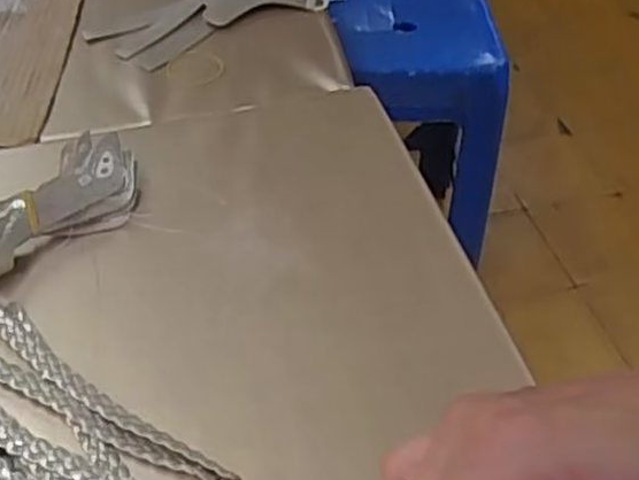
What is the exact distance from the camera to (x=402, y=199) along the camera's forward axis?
0.500m

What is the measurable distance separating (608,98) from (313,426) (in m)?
1.593

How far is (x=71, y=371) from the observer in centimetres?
39.6

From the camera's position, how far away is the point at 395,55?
1095mm

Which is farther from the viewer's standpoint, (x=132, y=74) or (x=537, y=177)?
(x=537, y=177)

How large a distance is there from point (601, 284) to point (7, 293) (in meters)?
1.226

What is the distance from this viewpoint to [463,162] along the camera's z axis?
1209 mm

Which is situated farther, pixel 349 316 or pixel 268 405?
pixel 349 316

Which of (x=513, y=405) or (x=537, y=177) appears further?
(x=537, y=177)

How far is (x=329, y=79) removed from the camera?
59.1 centimetres

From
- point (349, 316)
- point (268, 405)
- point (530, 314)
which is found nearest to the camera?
point (268, 405)

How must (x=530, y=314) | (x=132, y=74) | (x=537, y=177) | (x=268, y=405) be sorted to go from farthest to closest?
1. (x=537, y=177)
2. (x=530, y=314)
3. (x=132, y=74)
4. (x=268, y=405)

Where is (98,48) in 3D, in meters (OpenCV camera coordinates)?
(-0.173, -0.150, 0.607)

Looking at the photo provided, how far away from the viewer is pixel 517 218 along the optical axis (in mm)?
1545

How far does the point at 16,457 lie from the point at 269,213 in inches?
8.23

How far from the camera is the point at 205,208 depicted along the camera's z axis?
1.619 ft

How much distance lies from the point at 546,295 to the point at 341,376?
42.88 inches

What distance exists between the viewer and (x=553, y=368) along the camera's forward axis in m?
1.361

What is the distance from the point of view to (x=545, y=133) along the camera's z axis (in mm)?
1665

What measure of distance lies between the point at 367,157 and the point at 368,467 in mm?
217

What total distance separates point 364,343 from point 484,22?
0.845m

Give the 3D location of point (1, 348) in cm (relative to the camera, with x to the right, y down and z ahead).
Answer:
(-16.7, 5.7, 40.4)

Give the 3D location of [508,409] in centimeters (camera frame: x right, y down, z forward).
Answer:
(4.6, 4.1, 20.2)
